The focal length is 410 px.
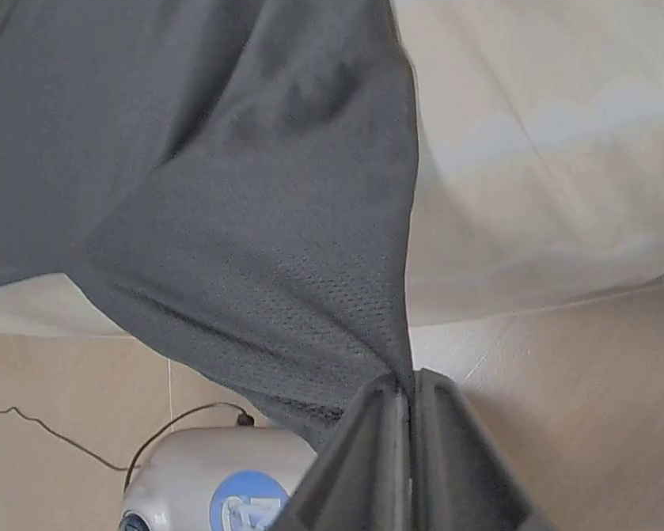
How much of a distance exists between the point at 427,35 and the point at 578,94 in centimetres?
6.7

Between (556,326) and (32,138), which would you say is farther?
(556,326)

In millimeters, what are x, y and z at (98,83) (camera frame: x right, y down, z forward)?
(-156, -108, 234)

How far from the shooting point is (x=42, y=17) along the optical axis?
12.05 inches

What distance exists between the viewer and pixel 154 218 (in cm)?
18.5

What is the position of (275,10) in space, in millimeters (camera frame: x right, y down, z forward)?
(-29, -111, 160)

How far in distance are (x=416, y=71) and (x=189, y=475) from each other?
42.7 centimetres

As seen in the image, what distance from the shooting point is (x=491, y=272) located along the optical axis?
198mm

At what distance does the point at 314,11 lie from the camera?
0.155 m

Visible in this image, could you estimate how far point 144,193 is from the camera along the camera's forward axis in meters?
0.190

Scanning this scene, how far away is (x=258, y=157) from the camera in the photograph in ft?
0.527

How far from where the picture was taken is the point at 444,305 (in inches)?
9.48

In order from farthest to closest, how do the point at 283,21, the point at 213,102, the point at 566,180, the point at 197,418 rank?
the point at 197,418
the point at 213,102
the point at 283,21
the point at 566,180

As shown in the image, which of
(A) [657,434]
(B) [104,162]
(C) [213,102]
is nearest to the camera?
(C) [213,102]

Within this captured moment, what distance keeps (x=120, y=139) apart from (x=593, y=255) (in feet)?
0.840

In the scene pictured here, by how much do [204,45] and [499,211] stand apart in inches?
6.40

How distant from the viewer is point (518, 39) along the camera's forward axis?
132 mm

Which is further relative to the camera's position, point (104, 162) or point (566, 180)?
point (104, 162)

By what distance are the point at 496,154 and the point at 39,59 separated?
1.214 feet

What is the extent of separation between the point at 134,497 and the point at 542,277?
0.480 meters

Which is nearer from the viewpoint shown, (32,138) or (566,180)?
(566,180)

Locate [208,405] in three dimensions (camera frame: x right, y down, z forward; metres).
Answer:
(-0.213, 0.243, 0.710)

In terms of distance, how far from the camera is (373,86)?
0.144 m
